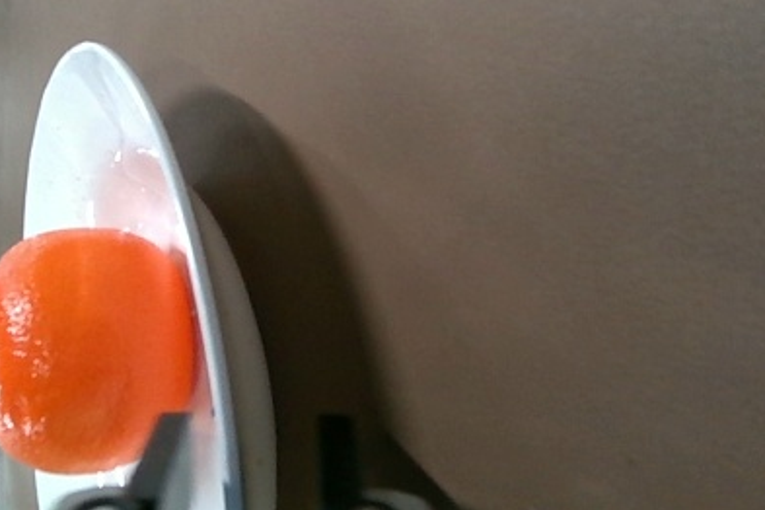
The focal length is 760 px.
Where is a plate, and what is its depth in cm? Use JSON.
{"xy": [102, 168], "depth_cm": 25.7}
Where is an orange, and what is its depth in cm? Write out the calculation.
Location: (86, 308)
Edges: (87, 228), (87, 472)
Size in the image = 472 - 228 = 244 px
Physical size ≈ 6.6 cm
Distance from the camera = focal length × physical size / size in the image = 760 × 6.6 / 244 = 20.6 cm
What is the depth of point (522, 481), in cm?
11.9
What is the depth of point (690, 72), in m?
0.090
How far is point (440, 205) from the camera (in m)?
0.131
